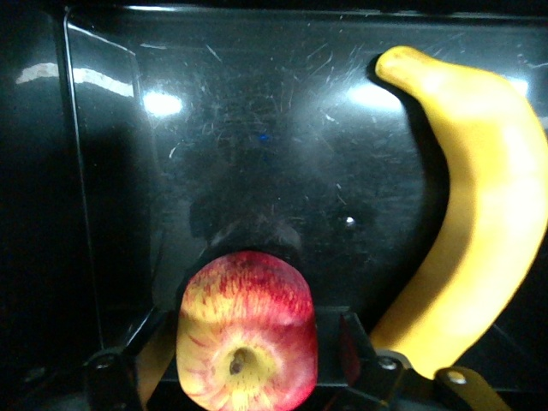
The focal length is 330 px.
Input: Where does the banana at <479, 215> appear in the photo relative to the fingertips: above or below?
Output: The banana at <479, 215> appears above the fingertips in the photo.
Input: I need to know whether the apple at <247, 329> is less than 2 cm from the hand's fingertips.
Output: nope
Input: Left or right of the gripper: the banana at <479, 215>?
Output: My answer: right.
